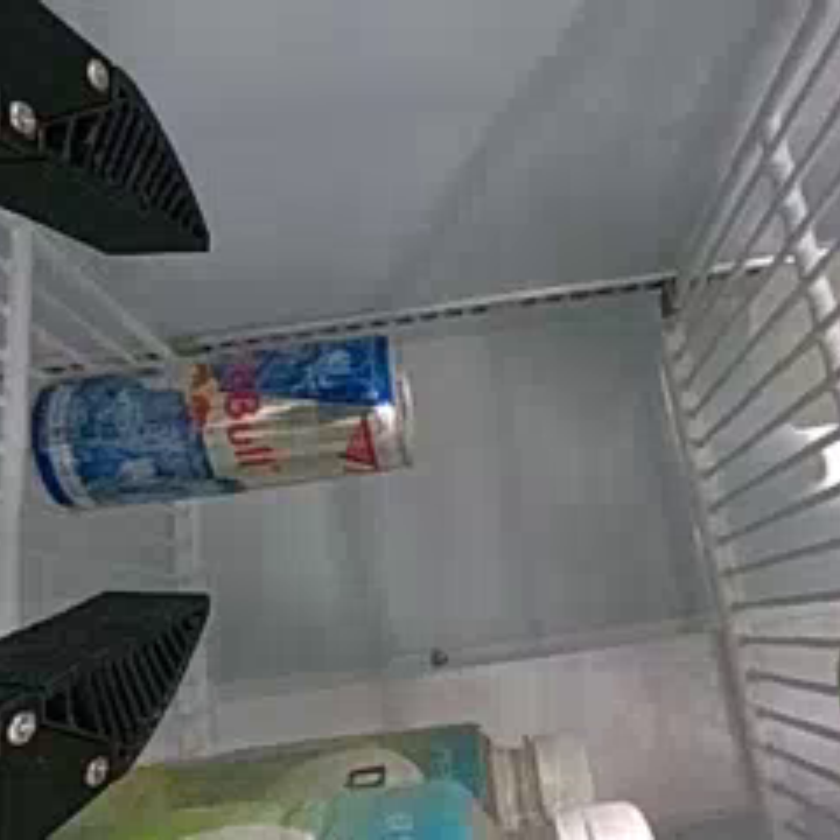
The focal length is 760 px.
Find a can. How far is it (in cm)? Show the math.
Position in the image: (239, 421)
Edges: (33, 450), (407, 398)
Size in the image = sqrt((407 - 33)^2 + (450 - 398)^2) = 378 px
Physical size ≈ 13.3 cm
Depth = focal length * physical size / size in the image = 760 * 13.3 / 378 = 26.7 cm
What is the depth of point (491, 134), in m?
0.284
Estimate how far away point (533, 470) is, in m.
0.439
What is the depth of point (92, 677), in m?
0.135
